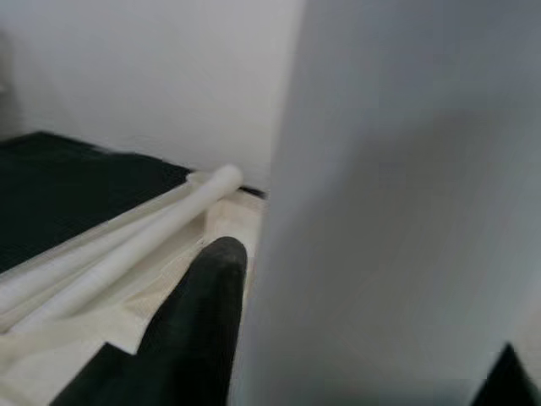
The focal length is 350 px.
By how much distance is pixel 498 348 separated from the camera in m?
0.06

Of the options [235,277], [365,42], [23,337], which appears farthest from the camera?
[23,337]

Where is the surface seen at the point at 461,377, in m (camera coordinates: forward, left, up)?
(0.063, -0.035, -0.032)

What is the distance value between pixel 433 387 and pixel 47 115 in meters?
0.91

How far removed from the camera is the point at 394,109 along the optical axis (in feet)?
0.14

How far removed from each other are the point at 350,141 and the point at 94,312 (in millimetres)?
417

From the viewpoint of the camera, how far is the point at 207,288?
7.5 cm

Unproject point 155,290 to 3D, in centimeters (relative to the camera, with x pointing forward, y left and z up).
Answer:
(43.3, 15.0, -10.9)

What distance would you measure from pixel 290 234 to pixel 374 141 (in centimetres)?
2.8

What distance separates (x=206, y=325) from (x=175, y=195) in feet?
1.82

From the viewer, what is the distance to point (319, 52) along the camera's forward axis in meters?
0.07

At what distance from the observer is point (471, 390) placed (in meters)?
0.06

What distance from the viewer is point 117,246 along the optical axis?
0.46 meters

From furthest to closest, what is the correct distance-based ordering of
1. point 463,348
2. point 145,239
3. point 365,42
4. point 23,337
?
point 145,239, point 23,337, point 463,348, point 365,42

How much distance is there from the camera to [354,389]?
61 millimetres

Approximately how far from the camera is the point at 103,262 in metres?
0.43

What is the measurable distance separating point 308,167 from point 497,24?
0.04 m

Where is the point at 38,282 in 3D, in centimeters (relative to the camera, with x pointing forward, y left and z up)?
(38.2, 26.3, -8.7)

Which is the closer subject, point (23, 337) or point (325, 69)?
point (325, 69)

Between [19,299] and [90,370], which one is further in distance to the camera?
[19,299]

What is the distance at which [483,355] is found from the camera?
0.204 feet

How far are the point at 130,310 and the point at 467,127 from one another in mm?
424

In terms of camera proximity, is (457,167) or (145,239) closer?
(457,167)
